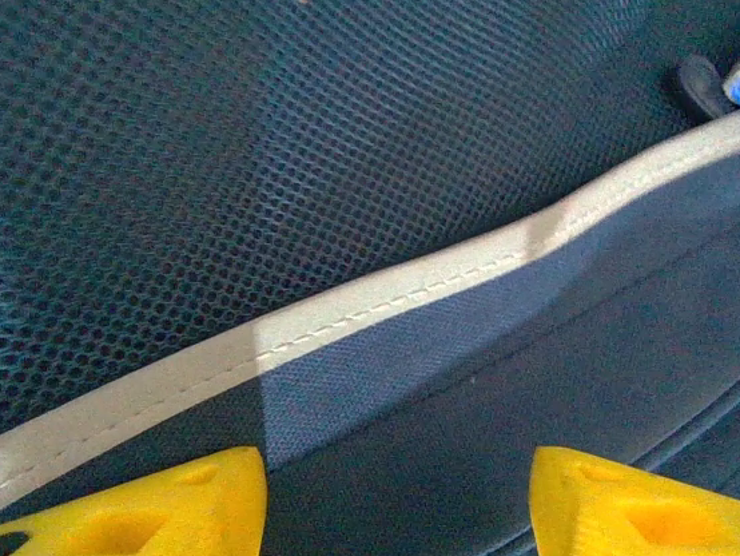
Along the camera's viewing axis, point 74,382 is 7.9 cm out.
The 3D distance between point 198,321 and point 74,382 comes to 2.0 cm.
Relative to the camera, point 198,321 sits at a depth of 8.6 cm.
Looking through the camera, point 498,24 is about 10.3 cm away.
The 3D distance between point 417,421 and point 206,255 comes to 5.1 cm.
